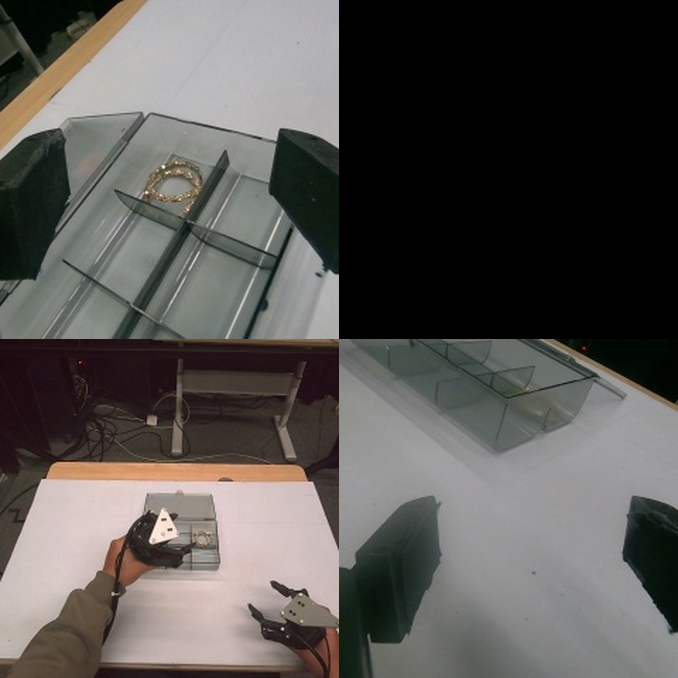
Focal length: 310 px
1. distance from camera to pixel (x=27, y=29)?
about 173.0 cm
2. Report the depth value at pixel (x=305, y=226).
about 9.6 cm
3. How much further from the camera does pixel (x=78, y=181) appear to be than pixel (x=204, y=294)?
about 8.1 cm
4. Tell me how far it is between pixel (x=204, y=294) and pixel (x=305, y=226).
about 10.9 cm
5. Distance, pixel (x=235, y=246) to pixel (x=336, y=29)?
about 25.8 cm
